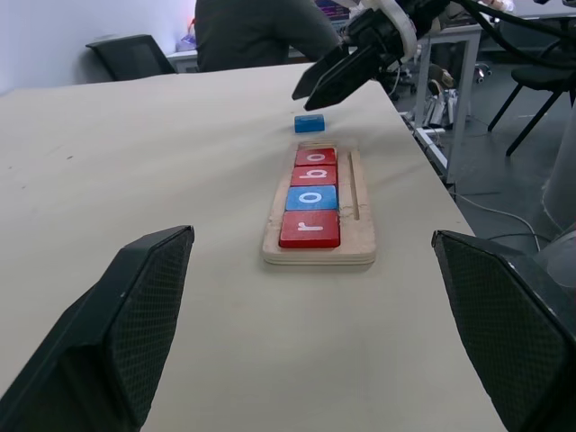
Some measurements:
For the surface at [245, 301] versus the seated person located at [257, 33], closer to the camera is the surface at [245, 301].
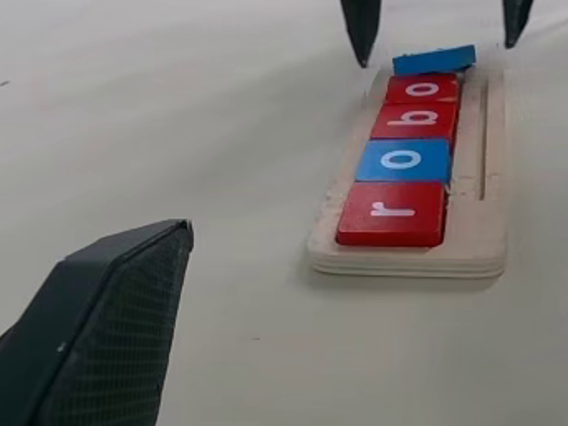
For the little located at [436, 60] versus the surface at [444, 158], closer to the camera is the surface at [444, 158].
